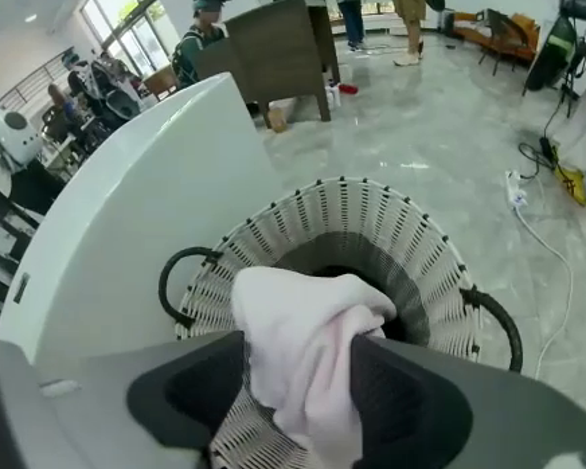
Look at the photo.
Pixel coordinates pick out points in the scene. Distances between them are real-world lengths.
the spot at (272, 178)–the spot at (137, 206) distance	440 mm
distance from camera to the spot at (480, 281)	493 mm
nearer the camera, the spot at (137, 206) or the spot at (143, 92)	The spot at (137, 206)
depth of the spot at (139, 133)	613 mm
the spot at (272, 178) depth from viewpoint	634 mm
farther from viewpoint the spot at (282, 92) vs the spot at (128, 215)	The spot at (282, 92)
